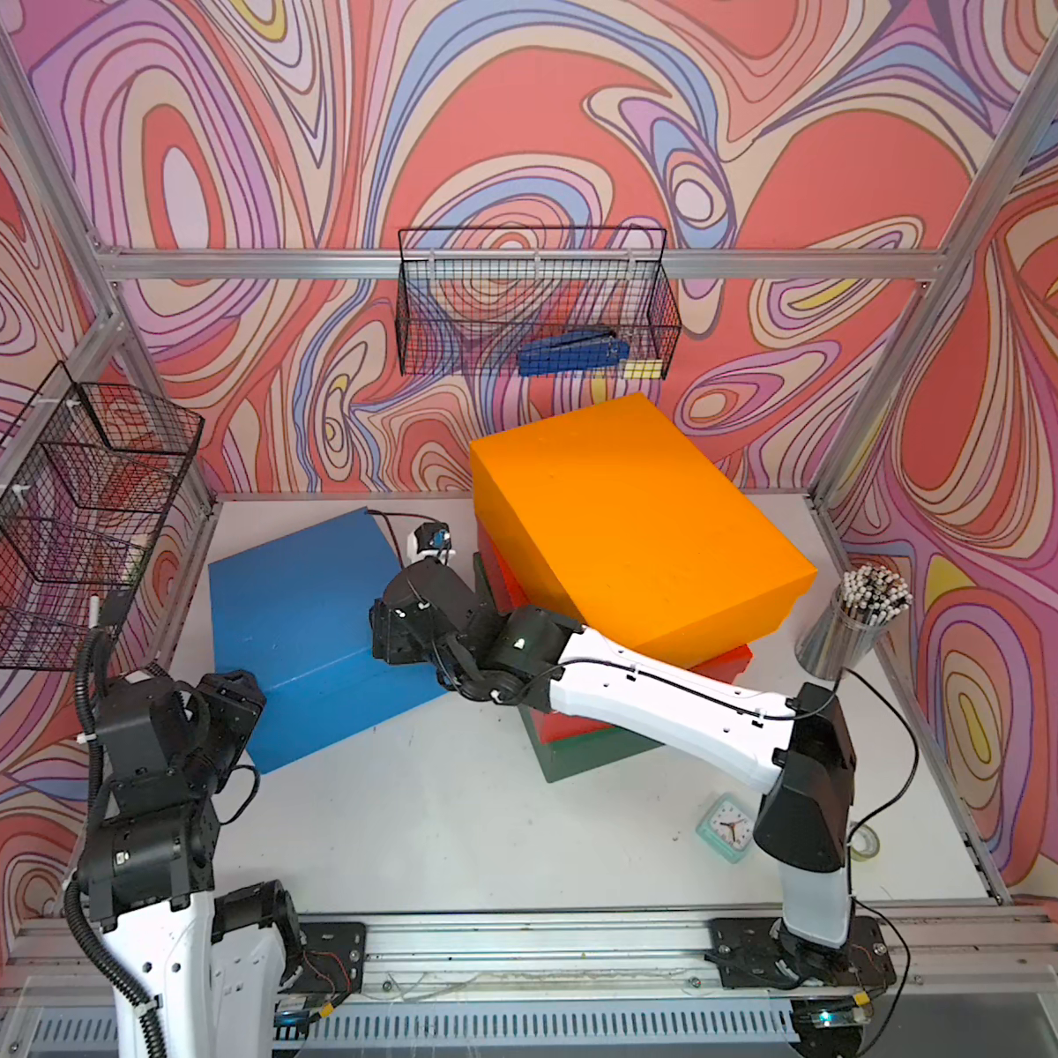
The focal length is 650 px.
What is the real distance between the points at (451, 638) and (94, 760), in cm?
29.0
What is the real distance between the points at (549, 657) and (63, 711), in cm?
70.8
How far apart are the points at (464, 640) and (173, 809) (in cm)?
25.4
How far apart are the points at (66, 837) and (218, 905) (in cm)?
34.2
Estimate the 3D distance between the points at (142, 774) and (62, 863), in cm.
51.5
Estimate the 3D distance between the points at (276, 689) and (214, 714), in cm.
8.2
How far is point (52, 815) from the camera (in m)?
0.83
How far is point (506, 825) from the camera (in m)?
0.85
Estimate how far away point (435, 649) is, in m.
0.56
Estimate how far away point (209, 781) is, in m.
0.56
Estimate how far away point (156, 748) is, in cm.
49.3
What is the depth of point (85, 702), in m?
0.48
